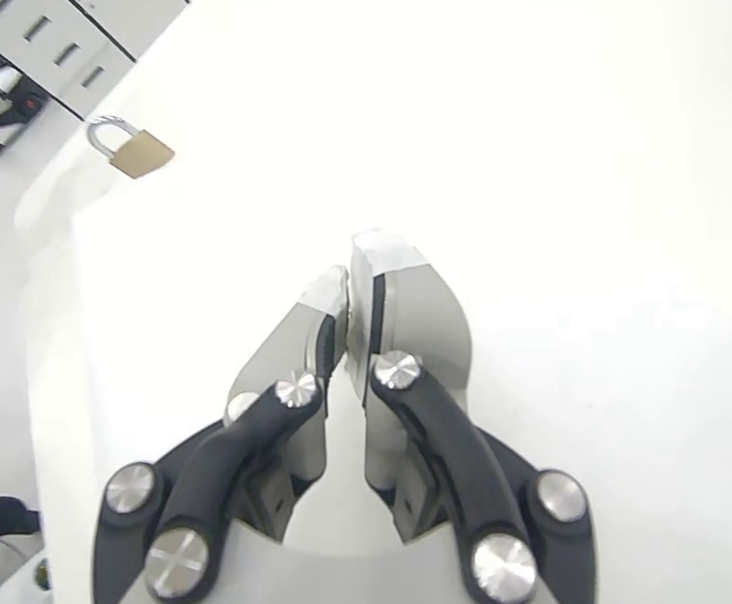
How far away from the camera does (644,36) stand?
0.660 feet

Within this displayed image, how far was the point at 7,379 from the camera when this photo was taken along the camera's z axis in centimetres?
161.5

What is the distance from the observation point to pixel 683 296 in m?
0.158

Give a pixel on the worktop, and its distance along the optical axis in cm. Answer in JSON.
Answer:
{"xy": [561, 27], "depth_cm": 22.4}

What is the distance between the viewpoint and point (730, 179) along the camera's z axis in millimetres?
164

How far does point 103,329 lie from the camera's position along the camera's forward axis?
305 mm

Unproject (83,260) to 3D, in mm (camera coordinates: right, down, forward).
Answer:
(-241, -35, 359)

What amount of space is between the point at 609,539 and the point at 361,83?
0.265 metres

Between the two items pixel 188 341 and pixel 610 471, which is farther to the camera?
pixel 188 341

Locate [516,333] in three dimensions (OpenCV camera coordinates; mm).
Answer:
(59, 11, 178)

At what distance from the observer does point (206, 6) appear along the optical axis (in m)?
0.454

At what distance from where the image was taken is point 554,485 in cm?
7.4

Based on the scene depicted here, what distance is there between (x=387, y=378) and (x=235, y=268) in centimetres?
19.3

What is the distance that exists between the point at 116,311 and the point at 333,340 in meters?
0.256

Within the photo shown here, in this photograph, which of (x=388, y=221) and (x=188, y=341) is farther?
(x=188, y=341)

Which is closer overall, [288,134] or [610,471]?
[610,471]

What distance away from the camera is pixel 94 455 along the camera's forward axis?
0.856ft

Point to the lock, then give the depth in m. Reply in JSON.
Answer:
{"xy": [139, 152], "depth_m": 0.348}

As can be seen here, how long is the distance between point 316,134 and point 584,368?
205mm
